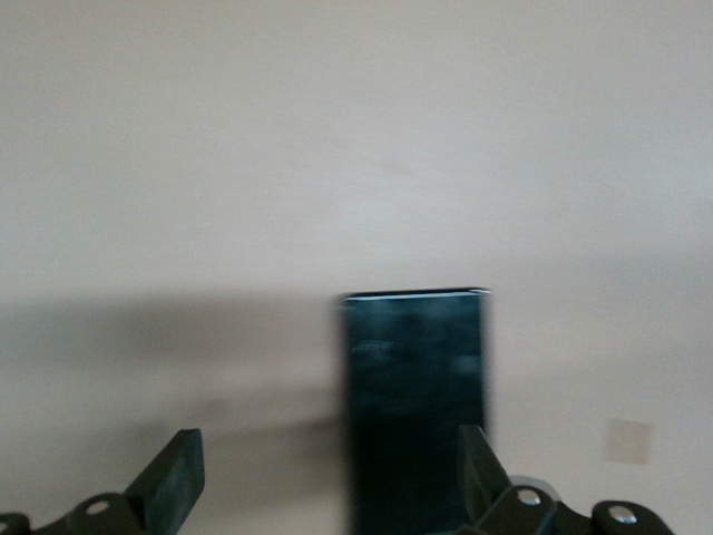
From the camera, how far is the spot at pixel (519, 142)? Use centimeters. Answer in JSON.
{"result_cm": 22.0}
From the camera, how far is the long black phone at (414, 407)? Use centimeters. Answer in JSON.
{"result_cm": 21.1}
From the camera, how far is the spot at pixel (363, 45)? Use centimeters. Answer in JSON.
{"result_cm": 20.4}
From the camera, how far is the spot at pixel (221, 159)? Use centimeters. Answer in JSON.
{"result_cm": 19.4}
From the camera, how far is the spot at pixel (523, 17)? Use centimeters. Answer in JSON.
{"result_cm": 21.8}
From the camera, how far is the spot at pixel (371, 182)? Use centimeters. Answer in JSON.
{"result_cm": 20.6}
